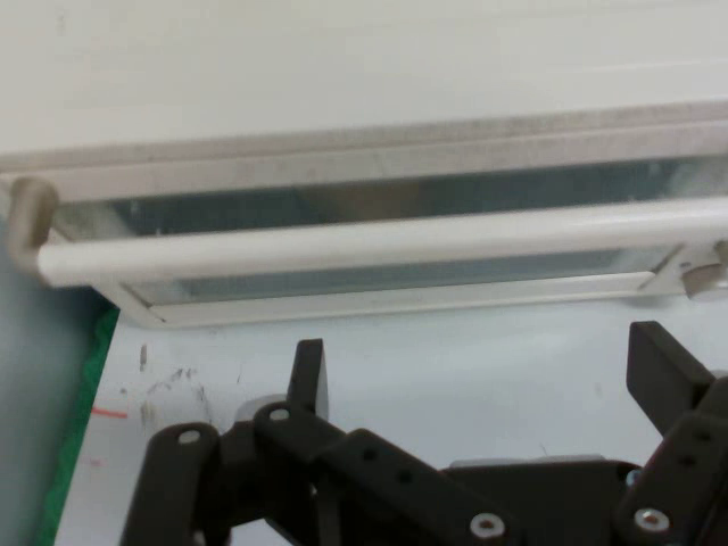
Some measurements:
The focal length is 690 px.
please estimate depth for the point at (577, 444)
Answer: Approximately 505 mm.
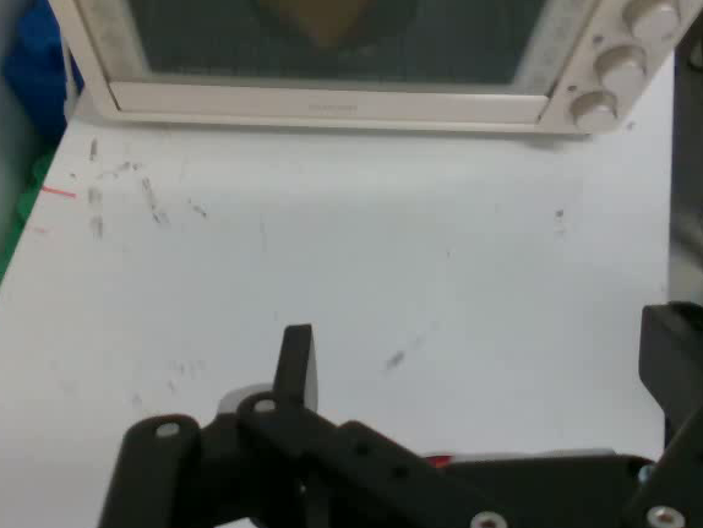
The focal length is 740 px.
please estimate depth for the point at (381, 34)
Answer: Approximately 589 mm.
